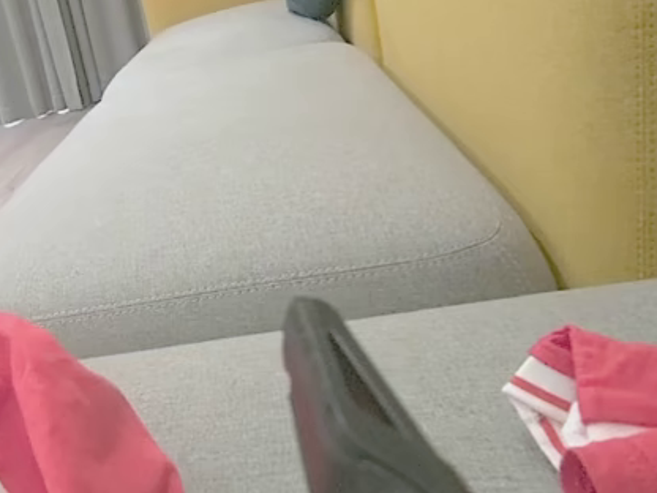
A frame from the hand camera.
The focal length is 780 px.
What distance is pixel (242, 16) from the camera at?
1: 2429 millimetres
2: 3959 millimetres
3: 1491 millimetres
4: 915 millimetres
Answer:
1: 2429 millimetres
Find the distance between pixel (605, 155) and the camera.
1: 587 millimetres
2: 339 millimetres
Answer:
1: 587 millimetres
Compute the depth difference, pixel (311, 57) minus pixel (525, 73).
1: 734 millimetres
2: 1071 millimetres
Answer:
1: 734 millimetres
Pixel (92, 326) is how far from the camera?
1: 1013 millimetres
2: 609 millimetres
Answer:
2: 609 millimetres
